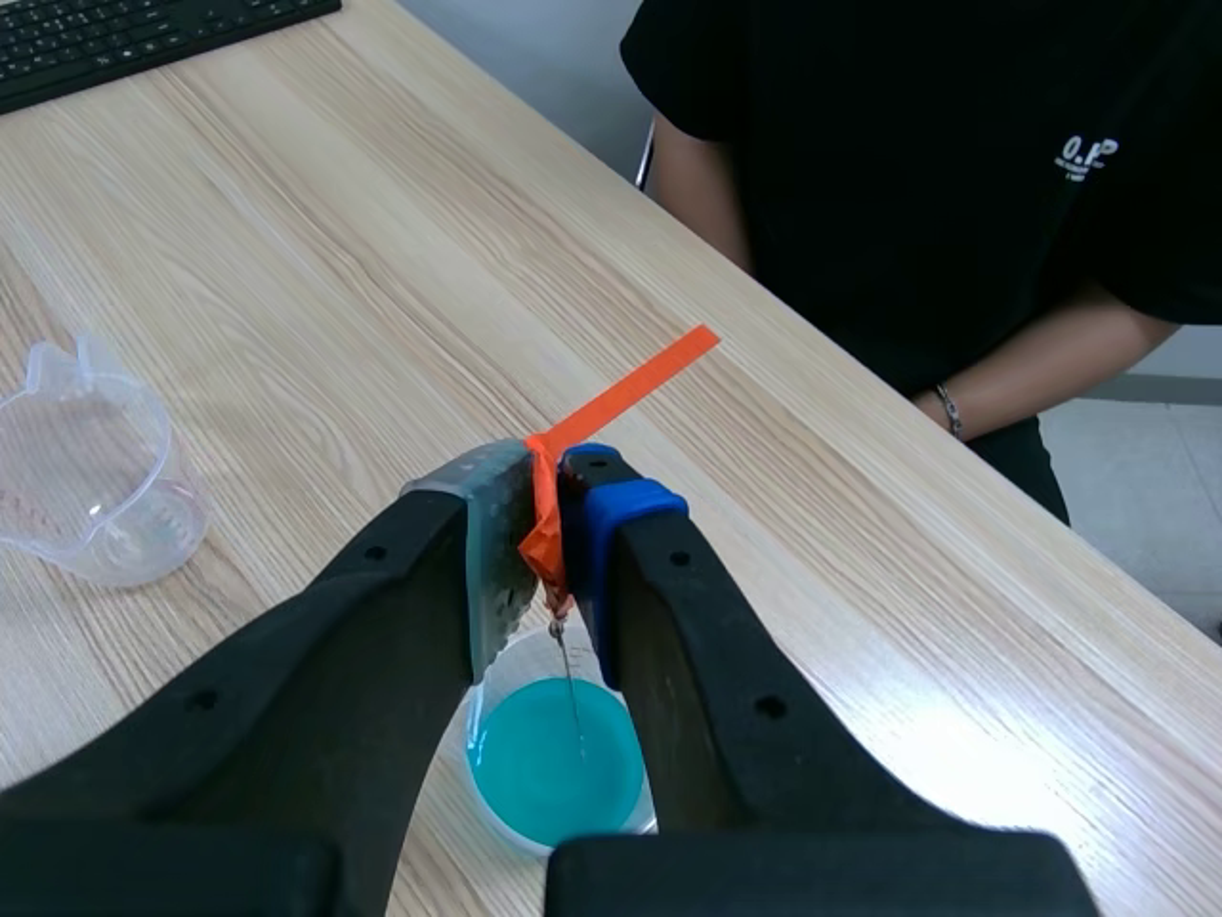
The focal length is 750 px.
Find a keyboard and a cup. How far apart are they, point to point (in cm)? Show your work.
Keyboard: pixel (62, 46), depth: about 61.3 cm
Cup: pixel (100, 488), depth: about 42.2 cm
Difference across the image: about 39.5 cm
Depth difference = 61.3 - 42.2 = 19.1 cm
Straight-line distance = sqrt(difference across the image^2 + depth difference^2) = sqrt(39.5^2 + 19.1^2) = 43.9 cm
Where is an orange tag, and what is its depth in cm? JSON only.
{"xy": [541, 549], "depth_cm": 11.5}
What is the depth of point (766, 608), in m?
0.432
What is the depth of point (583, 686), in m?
0.365
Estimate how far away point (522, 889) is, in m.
0.348
